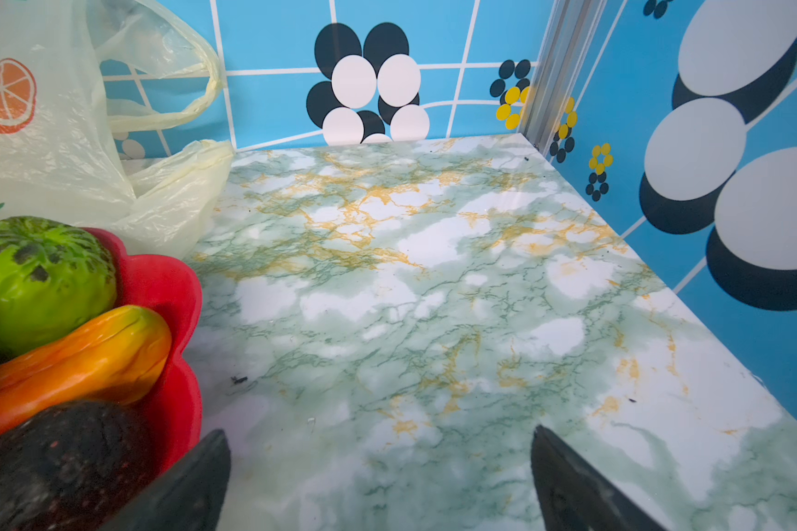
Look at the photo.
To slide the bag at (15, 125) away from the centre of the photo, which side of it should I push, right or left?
Right
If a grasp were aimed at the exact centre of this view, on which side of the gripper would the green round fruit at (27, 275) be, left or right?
Left
